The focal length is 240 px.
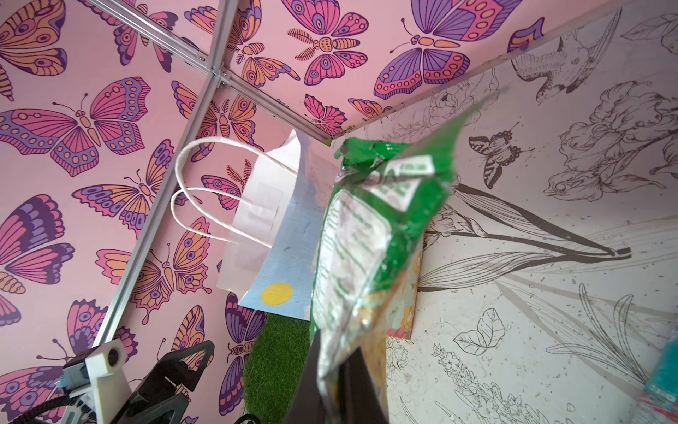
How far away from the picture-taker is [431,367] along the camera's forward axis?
0.32 meters

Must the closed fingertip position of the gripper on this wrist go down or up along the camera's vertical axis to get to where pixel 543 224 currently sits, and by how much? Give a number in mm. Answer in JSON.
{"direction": "up", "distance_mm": 31}

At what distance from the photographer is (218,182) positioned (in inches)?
27.11

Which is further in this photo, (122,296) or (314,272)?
(122,296)

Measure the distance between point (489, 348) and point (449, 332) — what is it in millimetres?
49

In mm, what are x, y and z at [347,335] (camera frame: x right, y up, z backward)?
(4, -35, -70)

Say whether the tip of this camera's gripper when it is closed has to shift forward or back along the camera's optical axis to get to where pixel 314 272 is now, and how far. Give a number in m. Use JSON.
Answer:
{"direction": "forward", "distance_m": 0.145}

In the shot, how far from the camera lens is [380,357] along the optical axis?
8.8cm

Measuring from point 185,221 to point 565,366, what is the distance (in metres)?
0.75

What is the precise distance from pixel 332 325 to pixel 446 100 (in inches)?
19.57

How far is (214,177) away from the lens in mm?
683

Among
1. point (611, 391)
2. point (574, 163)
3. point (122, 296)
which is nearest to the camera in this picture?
point (611, 391)

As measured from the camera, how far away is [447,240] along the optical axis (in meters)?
0.36

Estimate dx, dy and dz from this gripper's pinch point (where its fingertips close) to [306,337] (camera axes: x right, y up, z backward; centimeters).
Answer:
(-5.9, -23.3, -45.5)

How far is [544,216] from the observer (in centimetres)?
27.8

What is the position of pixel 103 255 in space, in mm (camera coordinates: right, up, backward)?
(-536, -108, -557)

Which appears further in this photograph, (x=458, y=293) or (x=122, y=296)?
(x=122, y=296)

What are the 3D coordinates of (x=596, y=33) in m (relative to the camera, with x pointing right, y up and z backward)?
(0.328, 0.200, -0.296)

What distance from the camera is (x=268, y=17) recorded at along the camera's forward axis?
0.49m

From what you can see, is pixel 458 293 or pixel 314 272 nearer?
pixel 314 272

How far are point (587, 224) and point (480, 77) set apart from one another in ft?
0.92

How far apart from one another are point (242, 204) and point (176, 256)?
39.2cm

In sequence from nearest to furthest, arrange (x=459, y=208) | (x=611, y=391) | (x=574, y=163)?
(x=611, y=391)
(x=574, y=163)
(x=459, y=208)

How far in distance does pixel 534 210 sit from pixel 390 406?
0.32 metres

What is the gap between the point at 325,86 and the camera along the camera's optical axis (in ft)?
2.07

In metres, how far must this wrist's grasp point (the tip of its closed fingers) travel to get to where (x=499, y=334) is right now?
0.28

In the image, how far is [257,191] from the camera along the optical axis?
382 millimetres
